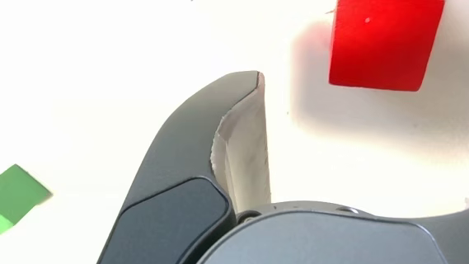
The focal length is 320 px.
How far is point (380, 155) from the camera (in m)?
0.209
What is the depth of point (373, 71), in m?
0.141
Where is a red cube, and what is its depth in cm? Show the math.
Location: (387, 17)
Opposite edges: (333, 28), (433, 37)
Span in pixels = sqrt((433 - 333)^2 + (37 - 28)^2) = 100 px
Actual span ≈ 4.0 cm
Depth = focal length * actual span / span in pixels = 320 * 4.0 / 100 = 12.8 cm
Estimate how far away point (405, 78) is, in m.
0.140
